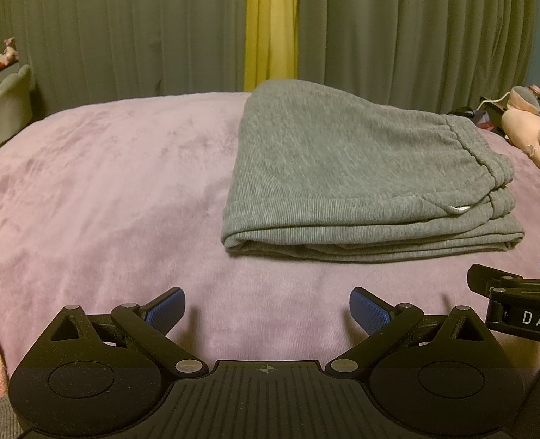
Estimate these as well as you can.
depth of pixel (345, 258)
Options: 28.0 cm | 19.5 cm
19.5 cm
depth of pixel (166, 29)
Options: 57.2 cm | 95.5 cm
95.5 cm
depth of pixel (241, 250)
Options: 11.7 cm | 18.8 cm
18.8 cm
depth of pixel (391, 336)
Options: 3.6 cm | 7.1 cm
7.1 cm
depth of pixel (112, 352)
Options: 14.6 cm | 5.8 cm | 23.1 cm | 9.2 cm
5.8 cm
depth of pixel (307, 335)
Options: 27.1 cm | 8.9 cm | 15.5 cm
15.5 cm
